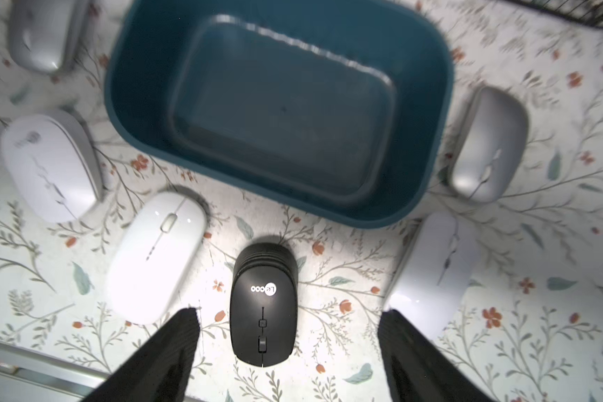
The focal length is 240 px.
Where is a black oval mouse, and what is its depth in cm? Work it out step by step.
Location: (264, 301)
Opposite edges: (229, 304), (297, 304)
Size in the image = 297 - 229 = 68 px
True size ≈ 5.3 cm
Depth = focal length × true size / size in the image = 240 × 5.3 / 68 = 18.7 cm
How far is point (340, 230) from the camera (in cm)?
22.8
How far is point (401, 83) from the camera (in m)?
0.223
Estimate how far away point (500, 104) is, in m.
0.220
